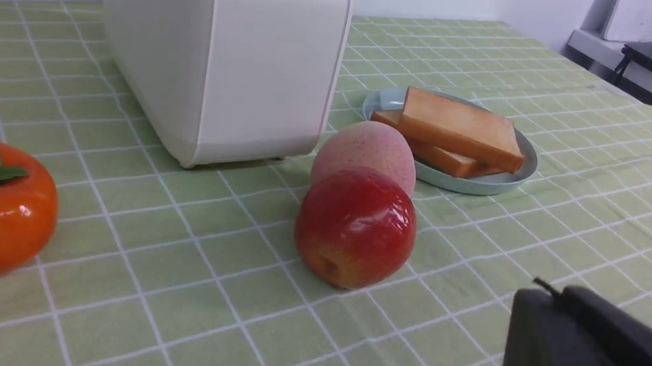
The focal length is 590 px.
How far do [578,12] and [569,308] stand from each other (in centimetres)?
119.7

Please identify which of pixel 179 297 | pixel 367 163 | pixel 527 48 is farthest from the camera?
pixel 527 48

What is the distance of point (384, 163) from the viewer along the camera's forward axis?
1.358 ft

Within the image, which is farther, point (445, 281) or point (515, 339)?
point (445, 281)

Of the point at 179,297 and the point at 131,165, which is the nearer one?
the point at 179,297

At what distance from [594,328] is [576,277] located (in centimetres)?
40.6

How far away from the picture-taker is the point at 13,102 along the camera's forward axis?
0.453 m

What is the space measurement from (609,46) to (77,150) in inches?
42.63

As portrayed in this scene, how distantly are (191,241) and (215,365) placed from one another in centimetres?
9.5

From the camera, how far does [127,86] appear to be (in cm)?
51.7

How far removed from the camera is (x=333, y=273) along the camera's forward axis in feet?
1.198

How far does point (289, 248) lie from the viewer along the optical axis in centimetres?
40.6

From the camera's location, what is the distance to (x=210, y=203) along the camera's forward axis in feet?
1.380

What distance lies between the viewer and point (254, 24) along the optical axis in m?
0.393

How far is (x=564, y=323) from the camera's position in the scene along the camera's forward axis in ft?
0.329

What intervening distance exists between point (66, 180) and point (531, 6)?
0.936 metres

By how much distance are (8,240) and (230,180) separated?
0.567ft

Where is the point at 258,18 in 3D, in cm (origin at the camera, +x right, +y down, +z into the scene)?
(-4.4, -10.9, 39.2)

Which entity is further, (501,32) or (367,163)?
(501,32)

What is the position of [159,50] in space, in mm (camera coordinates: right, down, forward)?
(-123, -99, 440)

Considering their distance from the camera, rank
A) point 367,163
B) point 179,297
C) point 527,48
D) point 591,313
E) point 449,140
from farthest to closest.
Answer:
point 527,48, point 449,140, point 367,163, point 179,297, point 591,313

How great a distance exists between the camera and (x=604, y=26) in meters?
1.212

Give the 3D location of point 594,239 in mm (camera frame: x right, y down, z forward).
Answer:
(236, 50, 526)
